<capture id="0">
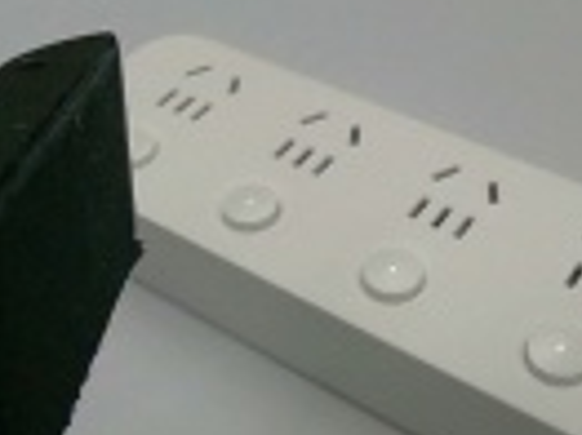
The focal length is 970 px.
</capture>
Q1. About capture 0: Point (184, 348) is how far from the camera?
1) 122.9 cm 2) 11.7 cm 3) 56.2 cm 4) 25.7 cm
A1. 4)

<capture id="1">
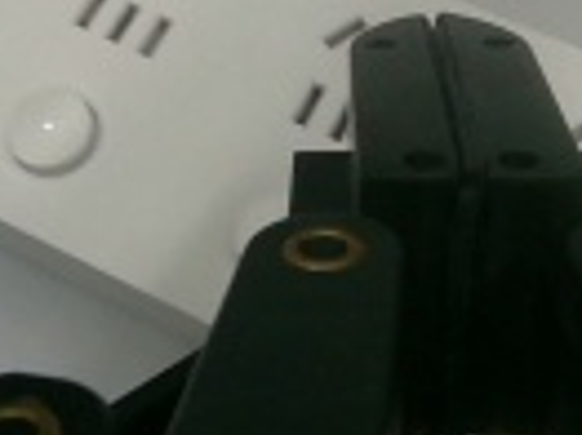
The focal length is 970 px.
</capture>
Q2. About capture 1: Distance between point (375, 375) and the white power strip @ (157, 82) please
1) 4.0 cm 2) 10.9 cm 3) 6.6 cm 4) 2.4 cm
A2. 2)

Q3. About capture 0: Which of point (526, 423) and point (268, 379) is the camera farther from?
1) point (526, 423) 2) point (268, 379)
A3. 2)

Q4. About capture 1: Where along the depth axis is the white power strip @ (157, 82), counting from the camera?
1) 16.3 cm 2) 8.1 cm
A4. 1)

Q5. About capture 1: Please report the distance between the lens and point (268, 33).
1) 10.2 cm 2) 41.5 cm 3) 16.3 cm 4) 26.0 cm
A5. 3)

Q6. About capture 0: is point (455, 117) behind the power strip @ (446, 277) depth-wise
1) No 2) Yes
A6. 2)

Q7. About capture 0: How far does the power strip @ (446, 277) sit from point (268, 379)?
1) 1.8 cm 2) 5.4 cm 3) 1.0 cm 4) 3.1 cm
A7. 2)

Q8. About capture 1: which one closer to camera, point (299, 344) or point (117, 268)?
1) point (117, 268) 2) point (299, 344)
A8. 2)

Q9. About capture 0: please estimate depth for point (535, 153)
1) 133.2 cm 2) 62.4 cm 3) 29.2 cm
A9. 3)

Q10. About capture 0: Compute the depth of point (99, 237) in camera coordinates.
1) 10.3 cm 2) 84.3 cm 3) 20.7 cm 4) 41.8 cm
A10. 1)

